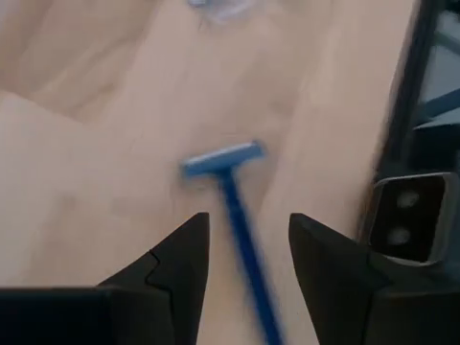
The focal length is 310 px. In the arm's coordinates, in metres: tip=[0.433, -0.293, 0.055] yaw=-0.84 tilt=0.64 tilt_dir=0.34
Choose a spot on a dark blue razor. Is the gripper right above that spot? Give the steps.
Dark blue razor: pixel (234, 207)
Spot straight below the gripper: (216, 235)
Offset right in the image ≈ 0.009 m
Offset up in the image ≈ 0.015 m
Image right, in the arm's axes = (cos(yaw), sin(yaw)) = (cos(-0.84), sin(-0.84)) = (0.667, -0.745)
Image up, in the arm's axes = (-sin(yaw), cos(yaw)) = (0.745, 0.667)
Move = offset right × image right + offset up × image up = 0.009 × (0.667, -0.745) + 0.015 × (0.745, 0.667) = (0.017, 0.003) m
New position = tip + move = (0.433, -0.293) + (0.017, 0.003) = (0.450, -0.290) m
Distance to move = √(0.017² + 0.003²) = 0.017 m
Lined up (within 0.02 m)? 0.017 < 0.02, so yes
